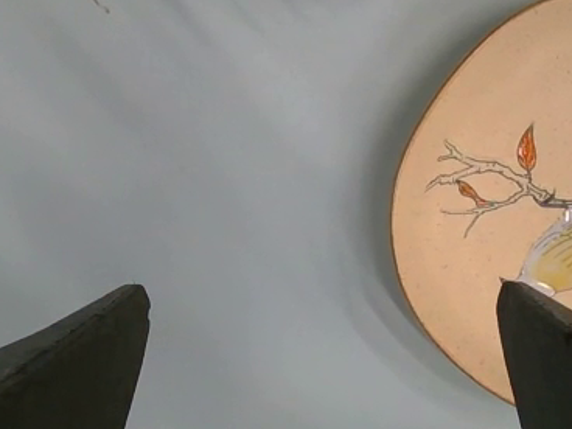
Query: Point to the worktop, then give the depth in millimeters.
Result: <137, 84>, 279 millimeters
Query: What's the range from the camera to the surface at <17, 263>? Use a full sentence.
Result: From the lens, the surface at <17, 263> is about 286 millimeters away.
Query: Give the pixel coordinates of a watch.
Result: The camera can't see the watch from here.
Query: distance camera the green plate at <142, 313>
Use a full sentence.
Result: This photo doesn't show any green plate.
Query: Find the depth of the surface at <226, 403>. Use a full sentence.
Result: As far as I can tell, the surface at <226, 403> is 297 millimeters from the camera.
